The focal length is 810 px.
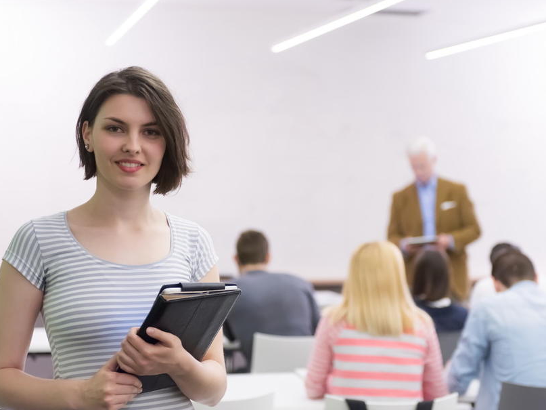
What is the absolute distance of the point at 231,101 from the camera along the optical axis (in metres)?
6.82

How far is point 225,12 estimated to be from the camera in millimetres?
6745

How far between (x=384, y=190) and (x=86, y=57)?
3435mm

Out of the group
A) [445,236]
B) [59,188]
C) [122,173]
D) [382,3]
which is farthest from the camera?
[445,236]

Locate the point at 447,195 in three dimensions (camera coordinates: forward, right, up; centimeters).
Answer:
(608, 131, 7)

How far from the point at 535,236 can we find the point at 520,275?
404 centimetres

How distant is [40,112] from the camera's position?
3.27 m

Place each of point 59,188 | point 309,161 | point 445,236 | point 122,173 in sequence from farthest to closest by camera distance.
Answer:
point 309,161 → point 445,236 → point 59,188 → point 122,173

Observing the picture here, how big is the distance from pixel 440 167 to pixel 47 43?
4259 mm

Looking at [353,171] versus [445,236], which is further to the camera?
[353,171]

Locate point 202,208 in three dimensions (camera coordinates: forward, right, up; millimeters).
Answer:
(6762, -584, -28)

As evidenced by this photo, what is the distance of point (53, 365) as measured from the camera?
1.48 meters

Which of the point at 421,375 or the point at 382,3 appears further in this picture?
the point at 382,3

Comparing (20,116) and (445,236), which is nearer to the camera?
(20,116)

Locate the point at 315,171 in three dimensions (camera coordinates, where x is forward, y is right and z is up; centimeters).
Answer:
(702, 37, 29)

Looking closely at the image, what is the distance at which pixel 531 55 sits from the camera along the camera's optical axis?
6.25 m

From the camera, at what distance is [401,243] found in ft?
19.6

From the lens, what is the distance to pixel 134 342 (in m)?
1.31

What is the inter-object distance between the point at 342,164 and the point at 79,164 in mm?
5581

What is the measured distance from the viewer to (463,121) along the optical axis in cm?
724

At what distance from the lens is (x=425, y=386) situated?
10.2ft

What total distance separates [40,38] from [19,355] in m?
2.42

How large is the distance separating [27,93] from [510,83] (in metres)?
4.98
